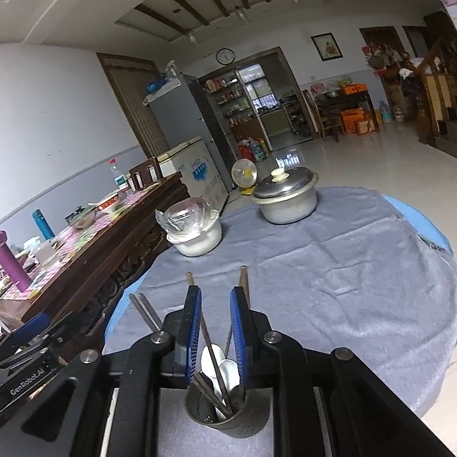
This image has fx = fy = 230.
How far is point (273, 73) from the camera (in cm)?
390.0
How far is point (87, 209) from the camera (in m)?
0.971
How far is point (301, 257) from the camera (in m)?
0.510
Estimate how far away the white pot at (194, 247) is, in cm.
72.8
